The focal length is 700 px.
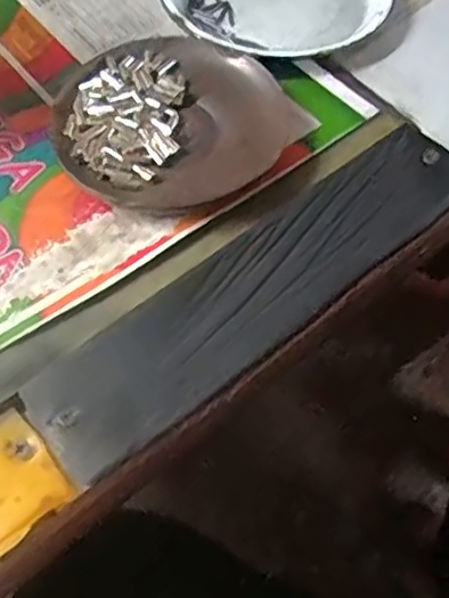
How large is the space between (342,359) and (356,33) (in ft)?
1.841

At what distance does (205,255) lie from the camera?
12.44 inches

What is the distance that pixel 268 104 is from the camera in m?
0.360

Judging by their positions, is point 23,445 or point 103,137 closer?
point 23,445

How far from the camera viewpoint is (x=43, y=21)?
407mm

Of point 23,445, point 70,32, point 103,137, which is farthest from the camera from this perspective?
point 70,32

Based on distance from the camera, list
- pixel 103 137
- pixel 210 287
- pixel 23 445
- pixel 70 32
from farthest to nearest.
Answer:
1. pixel 70 32
2. pixel 103 137
3. pixel 210 287
4. pixel 23 445

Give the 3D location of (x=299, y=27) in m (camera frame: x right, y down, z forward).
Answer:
(0.043, -0.157, 0.398)

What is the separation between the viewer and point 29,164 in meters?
0.346

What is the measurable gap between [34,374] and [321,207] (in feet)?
0.489

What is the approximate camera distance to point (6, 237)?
1.060 feet

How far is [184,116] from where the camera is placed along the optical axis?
0.357 m

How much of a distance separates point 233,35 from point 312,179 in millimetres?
116

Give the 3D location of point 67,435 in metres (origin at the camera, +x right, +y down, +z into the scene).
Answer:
(-0.059, 0.051, 0.268)

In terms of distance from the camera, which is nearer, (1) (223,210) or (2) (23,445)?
(2) (23,445)

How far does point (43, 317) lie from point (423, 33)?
0.281m

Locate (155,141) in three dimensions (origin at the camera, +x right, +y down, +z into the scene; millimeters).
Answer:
(-34, -77, 341)

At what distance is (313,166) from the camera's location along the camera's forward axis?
0.345m

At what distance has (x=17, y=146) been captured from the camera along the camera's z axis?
1.162 feet

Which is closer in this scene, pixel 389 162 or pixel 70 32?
pixel 389 162

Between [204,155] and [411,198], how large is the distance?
0.102 m

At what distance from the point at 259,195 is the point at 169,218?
45 mm

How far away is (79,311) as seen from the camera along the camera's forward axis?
30.1 centimetres
